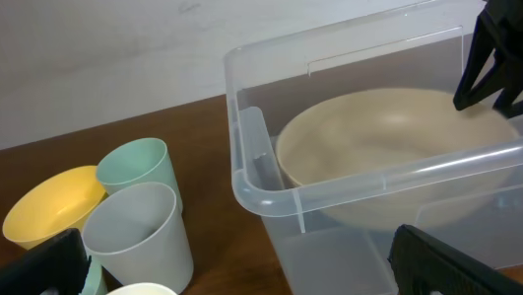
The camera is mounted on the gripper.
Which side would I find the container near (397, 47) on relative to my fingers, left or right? right
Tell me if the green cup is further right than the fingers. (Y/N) N
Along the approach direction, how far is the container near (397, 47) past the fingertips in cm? 32.2
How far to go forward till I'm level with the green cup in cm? 23.7
